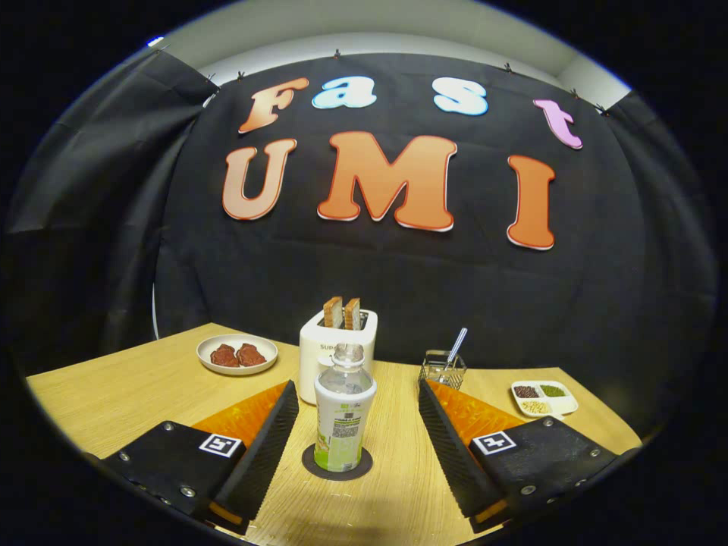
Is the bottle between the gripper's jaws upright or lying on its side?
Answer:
The bottle is standing upright.
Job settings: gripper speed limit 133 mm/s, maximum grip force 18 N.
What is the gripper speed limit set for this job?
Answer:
133 mm/s
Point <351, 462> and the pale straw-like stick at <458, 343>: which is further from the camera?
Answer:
The pale straw-like stick at <458, 343>
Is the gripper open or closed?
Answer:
The gripper is open.
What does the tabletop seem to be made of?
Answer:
Light-coloured wood
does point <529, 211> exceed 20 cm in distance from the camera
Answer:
Yes
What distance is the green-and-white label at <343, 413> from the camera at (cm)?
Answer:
17.0 cm
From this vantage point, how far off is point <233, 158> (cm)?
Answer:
66.2 cm
